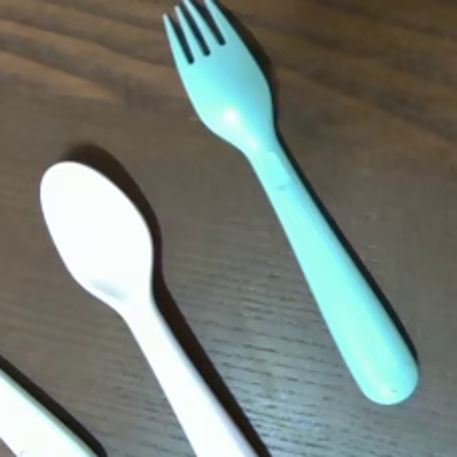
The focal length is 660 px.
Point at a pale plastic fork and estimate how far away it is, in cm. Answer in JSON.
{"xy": [220, 71], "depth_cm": 22.2}
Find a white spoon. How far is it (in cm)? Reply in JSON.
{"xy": [95, 220], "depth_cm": 23.1}
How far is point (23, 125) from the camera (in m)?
0.236
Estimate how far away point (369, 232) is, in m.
0.234
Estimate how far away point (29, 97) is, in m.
0.235
